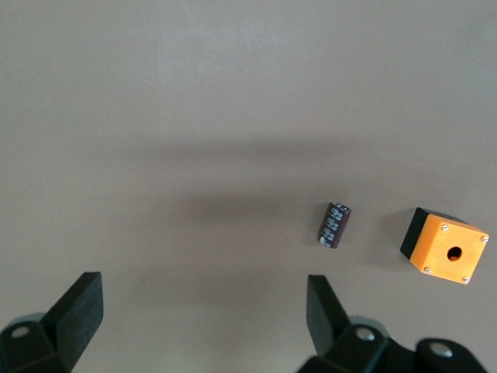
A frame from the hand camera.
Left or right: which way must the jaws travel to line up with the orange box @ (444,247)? right
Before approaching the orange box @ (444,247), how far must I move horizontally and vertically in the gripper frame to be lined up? right by 304 mm; down by 101 mm
